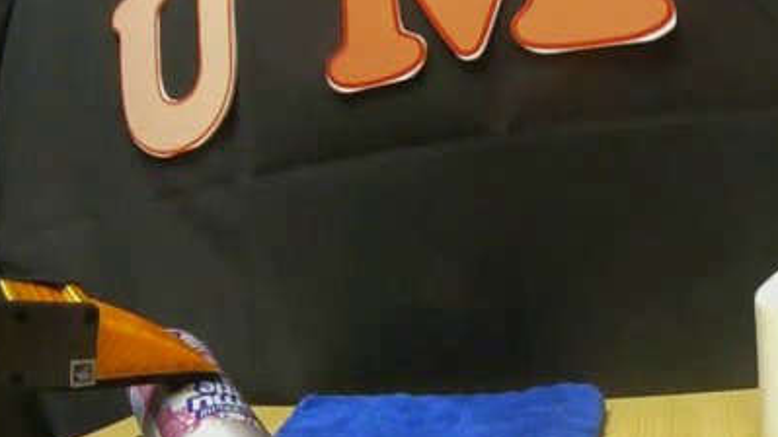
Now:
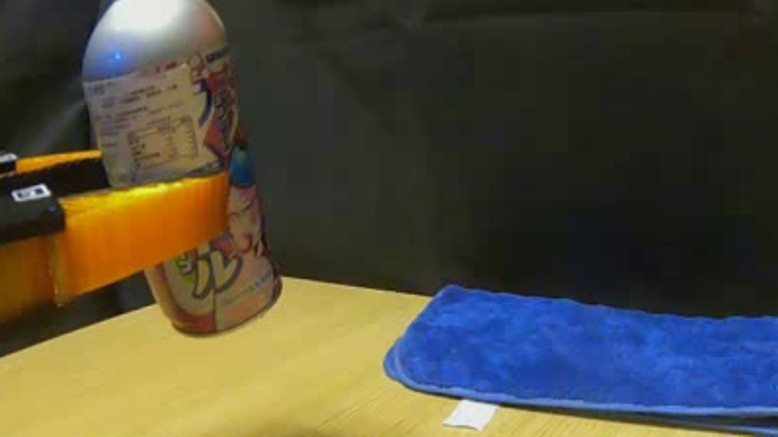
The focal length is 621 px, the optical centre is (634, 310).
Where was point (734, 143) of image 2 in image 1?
[497, 244]
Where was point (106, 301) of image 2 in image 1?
[46, 434]
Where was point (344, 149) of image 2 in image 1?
[211, 287]
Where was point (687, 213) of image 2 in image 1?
[475, 307]
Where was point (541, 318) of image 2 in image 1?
[378, 410]
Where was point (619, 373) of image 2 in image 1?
out of view
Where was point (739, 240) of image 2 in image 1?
[521, 323]
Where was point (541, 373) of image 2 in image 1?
out of view
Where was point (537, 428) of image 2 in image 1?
out of view
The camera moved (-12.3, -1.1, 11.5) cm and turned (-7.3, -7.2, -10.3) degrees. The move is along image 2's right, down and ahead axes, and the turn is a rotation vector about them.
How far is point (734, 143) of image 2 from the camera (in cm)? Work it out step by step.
Same point in image 1: (497, 244)
Lens distortion: too large to triangulate
Depth by eye: about 50.2 cm
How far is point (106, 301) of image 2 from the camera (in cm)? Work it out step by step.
Same point in image 1: (46, 434)
Lens distortion: too large to triangulate
Depth by eye: about 52.9 cm
